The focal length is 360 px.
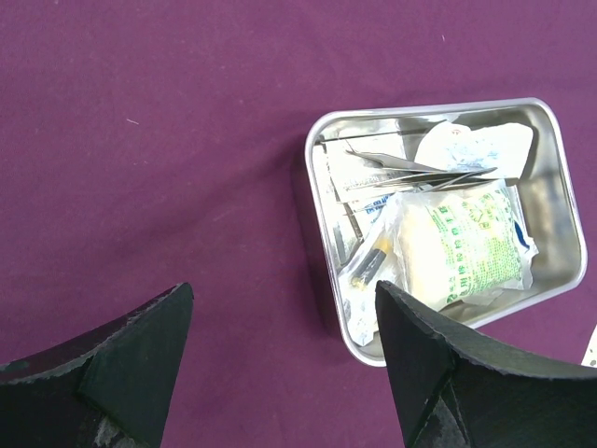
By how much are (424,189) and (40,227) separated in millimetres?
250

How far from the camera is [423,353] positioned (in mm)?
94

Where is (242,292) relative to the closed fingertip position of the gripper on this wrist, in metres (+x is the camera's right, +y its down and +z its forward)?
(-0.032, 0.018, 0.087)

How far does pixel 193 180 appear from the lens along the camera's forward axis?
0.752ft

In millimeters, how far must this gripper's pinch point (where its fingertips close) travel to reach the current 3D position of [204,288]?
96

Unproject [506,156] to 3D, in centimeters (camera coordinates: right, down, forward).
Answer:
(17.5, -6.1, 31.3)

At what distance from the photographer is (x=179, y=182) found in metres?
0.23

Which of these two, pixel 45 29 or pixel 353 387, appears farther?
pixel 353 387

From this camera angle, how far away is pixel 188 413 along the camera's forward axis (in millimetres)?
216

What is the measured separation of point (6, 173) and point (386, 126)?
238mm

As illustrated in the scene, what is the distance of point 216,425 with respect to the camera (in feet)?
0.73

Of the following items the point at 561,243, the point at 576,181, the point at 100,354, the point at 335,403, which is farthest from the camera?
the point at 576,181

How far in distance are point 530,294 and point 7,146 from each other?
1.194ft

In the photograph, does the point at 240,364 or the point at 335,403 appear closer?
the point at 240,364

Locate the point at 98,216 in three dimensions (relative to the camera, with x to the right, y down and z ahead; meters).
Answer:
(-0.119, -0.006, 0.207)

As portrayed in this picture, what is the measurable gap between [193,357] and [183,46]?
0.20m

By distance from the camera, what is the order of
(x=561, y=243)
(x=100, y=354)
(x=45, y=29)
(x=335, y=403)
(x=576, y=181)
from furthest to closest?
(x=576, y=181) → (x=561, y=243) → (x=335, y=403) → (x=45, y=29) → (x=100, y=354)

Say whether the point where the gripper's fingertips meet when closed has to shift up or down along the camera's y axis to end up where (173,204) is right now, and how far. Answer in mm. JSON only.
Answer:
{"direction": "up", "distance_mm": 38}

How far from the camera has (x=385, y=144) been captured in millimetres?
282

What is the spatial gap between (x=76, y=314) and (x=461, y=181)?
28.6cm

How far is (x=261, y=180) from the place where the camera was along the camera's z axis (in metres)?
0.25

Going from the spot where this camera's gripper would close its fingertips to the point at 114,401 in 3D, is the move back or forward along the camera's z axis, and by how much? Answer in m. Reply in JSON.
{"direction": "back", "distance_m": 0.065}

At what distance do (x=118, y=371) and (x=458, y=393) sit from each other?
7.7 cm

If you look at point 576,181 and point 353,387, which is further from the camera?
point 576,181

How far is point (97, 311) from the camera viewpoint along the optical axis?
20.3 centimetres

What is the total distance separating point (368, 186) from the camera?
0.887 feet

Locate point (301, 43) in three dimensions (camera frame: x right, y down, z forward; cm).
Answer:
(-0.2, -13.6, 26.7)
